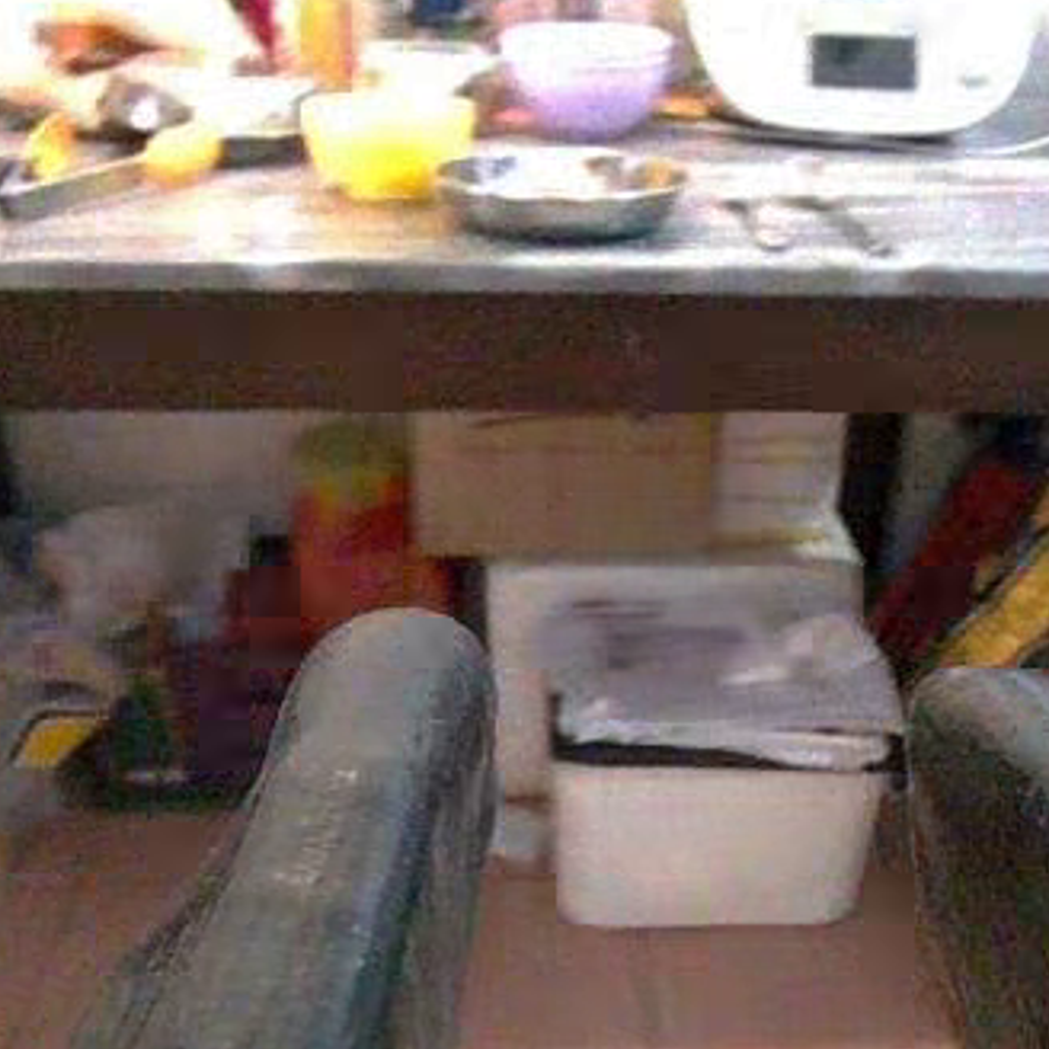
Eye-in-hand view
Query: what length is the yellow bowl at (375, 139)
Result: Probably 3.7 inches.
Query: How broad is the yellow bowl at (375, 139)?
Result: About 2.6 inches.
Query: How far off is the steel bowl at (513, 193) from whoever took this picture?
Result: I'd estimate 27.7 inches.
